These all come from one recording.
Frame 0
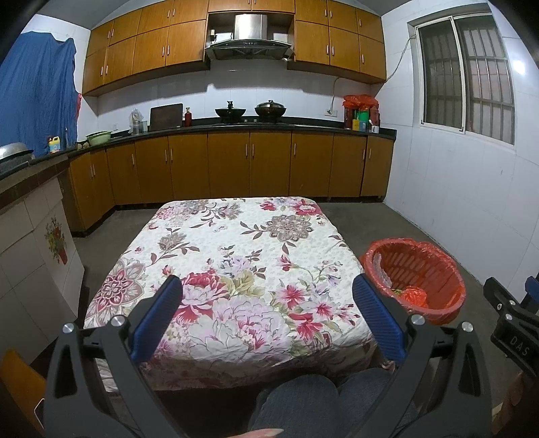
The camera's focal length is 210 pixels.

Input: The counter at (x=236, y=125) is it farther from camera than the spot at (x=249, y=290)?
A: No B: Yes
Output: B: Yes
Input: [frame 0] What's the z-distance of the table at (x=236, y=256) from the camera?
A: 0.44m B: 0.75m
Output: A: 0.44m
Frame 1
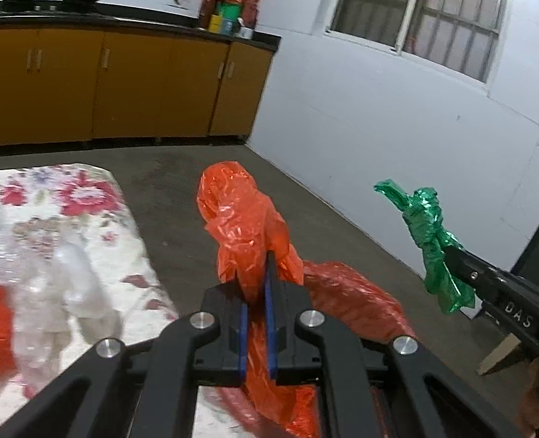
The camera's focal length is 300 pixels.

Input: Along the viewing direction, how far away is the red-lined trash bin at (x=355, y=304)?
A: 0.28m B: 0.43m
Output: B: 0.43m
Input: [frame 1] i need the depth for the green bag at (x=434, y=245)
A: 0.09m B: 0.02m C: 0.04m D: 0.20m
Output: D: 0.20m
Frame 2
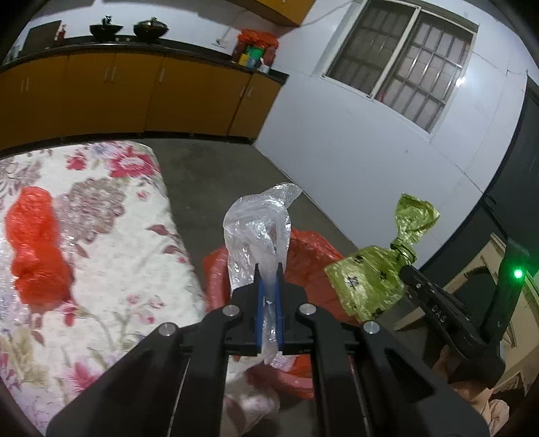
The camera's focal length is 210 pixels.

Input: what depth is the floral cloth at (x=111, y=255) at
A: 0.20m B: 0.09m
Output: A: 0.20m
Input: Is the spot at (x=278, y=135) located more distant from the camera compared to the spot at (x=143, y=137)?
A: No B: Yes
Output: B: Yes
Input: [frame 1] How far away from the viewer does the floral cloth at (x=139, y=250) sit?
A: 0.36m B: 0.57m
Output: A: 0.36m
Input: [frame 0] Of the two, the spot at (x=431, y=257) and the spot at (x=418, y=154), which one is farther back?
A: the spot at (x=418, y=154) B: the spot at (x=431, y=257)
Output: A: the spot at (x=418, y=154)
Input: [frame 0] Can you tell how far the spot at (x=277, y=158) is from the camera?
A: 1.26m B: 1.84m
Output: B: 1.84m
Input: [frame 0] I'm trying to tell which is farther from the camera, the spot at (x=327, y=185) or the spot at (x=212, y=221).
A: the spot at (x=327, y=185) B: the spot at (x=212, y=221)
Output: A: the spot at (x=327, y=185)
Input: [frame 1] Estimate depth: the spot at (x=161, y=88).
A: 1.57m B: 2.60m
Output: A: 1.57m
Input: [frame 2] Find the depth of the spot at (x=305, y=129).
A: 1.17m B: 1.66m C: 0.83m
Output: B: 1.66m
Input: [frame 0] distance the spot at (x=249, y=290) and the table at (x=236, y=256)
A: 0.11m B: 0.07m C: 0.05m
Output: A: 0.11m
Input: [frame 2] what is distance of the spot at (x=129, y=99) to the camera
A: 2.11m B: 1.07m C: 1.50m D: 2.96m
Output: B: 1.07m
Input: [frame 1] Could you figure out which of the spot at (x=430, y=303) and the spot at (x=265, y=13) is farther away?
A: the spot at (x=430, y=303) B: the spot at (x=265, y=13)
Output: B: the spot at (x=265, y=13)
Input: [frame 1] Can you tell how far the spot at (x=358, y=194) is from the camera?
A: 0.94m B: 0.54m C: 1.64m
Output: C: 1.64m
